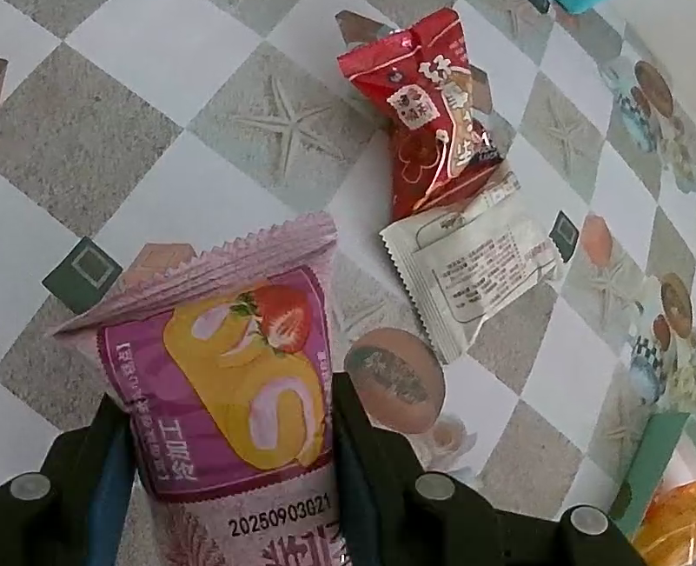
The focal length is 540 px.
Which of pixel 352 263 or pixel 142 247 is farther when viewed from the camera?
pixel 352 263

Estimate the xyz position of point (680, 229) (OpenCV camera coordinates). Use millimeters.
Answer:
(256, -34, 346)

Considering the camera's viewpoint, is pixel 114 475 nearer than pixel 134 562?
Yes

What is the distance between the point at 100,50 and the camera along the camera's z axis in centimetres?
18.7

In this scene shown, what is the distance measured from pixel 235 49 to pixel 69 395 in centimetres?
15.9

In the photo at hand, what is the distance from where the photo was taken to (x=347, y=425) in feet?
0.330

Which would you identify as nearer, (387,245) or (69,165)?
(69,165)

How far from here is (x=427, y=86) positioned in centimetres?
20.5

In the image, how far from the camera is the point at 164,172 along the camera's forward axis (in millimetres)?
192

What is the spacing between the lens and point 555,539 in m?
0.078

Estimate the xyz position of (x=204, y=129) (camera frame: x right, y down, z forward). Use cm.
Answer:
(-5.6, -6.2, 20.2)

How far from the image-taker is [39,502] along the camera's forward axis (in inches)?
2.62

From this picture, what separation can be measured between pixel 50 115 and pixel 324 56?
0.413ft

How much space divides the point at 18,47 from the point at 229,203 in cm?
11.2

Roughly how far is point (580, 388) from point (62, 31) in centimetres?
30.8

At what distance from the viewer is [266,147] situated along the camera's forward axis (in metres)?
0.213

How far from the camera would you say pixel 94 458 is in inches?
3.17

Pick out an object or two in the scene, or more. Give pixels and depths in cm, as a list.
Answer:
- red pack (437, 110): 20.3 cm
- white pack (476, 267): 22.4 cm
- pink-purple snack pack (228, 402): 9.2 cm
